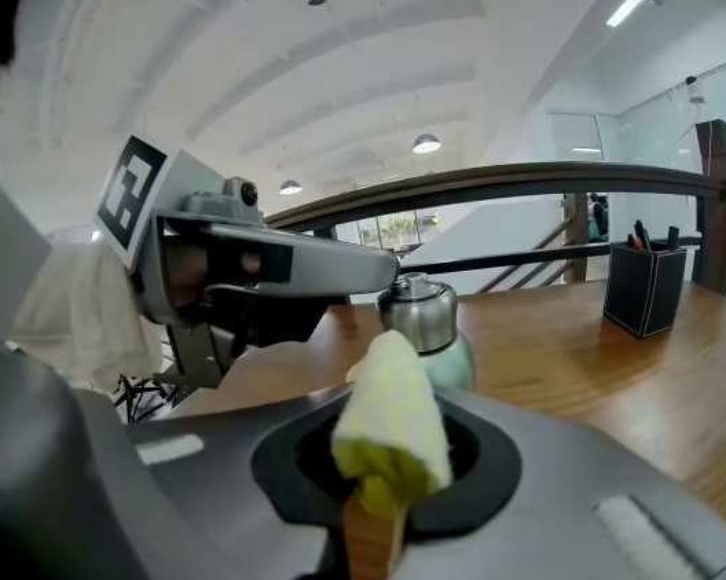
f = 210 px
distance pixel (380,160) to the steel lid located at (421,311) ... 743 cm.
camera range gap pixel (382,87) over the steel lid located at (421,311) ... 284 cm.
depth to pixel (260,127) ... 372 cm.
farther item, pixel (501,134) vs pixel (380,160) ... Pixel (380,160).
